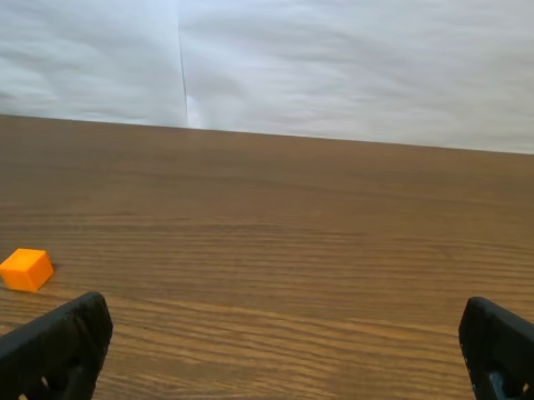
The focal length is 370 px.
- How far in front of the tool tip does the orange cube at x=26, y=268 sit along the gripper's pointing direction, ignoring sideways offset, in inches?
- 6.7 inches in the pointing direction.
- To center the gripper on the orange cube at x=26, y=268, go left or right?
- left
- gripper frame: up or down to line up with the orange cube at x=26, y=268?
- You'd move down.
